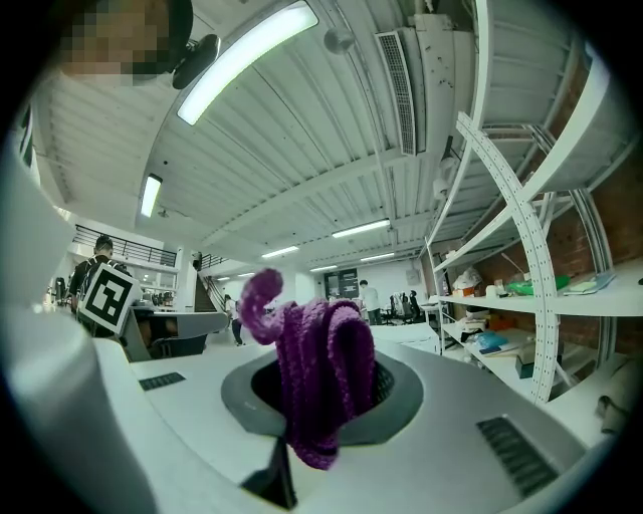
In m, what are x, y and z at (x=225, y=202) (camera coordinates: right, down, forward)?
(-1.844, -1.052, 2.407)

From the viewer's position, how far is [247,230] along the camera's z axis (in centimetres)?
345.3

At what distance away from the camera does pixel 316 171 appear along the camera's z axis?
6.614 ft

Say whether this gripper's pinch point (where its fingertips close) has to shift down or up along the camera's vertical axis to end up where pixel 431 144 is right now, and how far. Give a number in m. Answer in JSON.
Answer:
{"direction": "up", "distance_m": 1.296}

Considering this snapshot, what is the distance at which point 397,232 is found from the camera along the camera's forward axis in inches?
167.46

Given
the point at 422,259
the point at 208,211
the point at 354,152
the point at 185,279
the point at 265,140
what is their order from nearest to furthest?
the point at 265,140 < the point at 354,152 < the point at 208,211 < the point at 185,279 < the point at 422,259

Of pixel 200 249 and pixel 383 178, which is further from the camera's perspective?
pixel 200 249

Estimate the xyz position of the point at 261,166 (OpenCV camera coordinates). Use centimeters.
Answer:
(-88.3, -129.1, 181.6)

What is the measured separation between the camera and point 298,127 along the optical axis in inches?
53.51

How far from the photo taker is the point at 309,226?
142.52 inches

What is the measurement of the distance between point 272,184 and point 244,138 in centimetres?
85.7

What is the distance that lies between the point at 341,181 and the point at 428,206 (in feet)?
7.622

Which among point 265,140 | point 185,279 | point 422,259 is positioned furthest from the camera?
point 422,259

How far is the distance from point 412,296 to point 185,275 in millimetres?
6125

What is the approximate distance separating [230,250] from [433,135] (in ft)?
17.768

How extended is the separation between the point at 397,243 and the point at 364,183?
3524 millimetres

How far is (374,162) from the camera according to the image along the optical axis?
170.4cm

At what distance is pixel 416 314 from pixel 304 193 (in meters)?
3.994

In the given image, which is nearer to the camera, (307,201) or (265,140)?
(265,140)

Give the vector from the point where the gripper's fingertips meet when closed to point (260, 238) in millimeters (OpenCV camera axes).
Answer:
(-1787, -628, 3882)

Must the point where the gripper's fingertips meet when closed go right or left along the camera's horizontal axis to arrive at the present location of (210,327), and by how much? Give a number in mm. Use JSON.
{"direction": "left", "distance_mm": 152}

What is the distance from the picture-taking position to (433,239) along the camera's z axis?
1891 mm

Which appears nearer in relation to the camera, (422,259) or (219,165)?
(219,165)

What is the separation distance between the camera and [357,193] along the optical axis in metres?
2.541

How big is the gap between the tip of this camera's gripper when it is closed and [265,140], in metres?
2.098

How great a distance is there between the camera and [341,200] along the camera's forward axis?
8.962ft

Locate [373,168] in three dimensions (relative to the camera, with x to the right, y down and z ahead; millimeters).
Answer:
(615, -1176, 1736)
